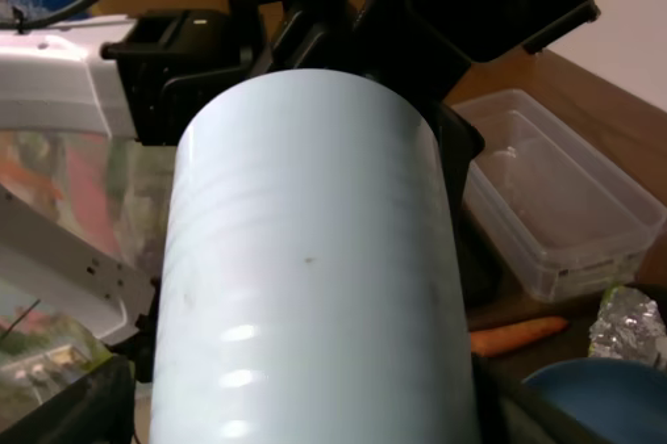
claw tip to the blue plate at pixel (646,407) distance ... 42.5 cm.
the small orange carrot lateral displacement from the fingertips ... Right by 20.9 cm.
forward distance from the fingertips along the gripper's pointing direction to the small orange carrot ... 28.8 cm.
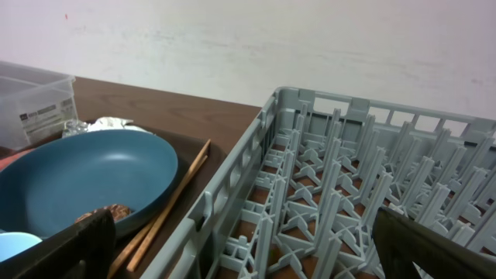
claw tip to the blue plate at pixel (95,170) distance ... 35.1 cm.
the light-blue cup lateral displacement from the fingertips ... Left by 16.5 cm.
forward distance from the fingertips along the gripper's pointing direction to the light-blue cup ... 6.0 cm.
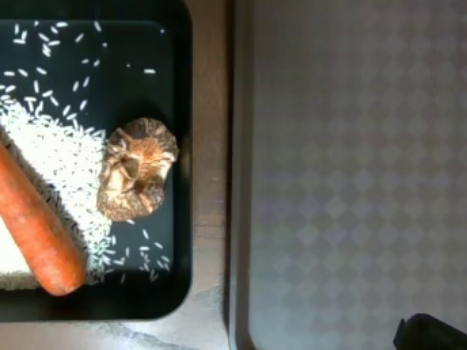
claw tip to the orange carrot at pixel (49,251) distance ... 17.7 cm.
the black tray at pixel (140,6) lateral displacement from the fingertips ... Left by 3.0 cm.
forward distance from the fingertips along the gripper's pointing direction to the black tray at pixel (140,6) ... 21.5 cm.
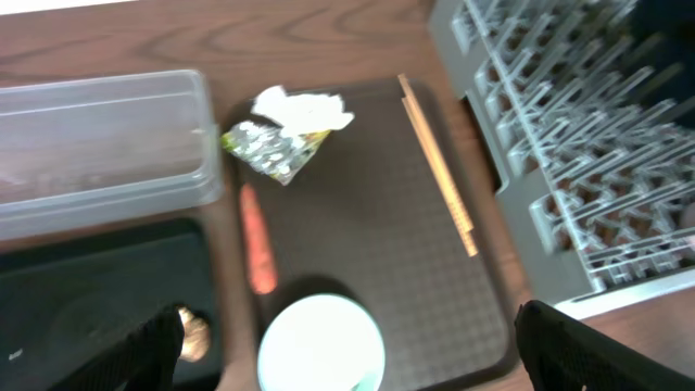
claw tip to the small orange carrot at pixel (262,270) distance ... 30.7 cm.
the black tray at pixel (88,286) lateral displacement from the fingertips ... Left by 28.8 cm.
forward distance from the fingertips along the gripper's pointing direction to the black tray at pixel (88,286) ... 23.0 cm.
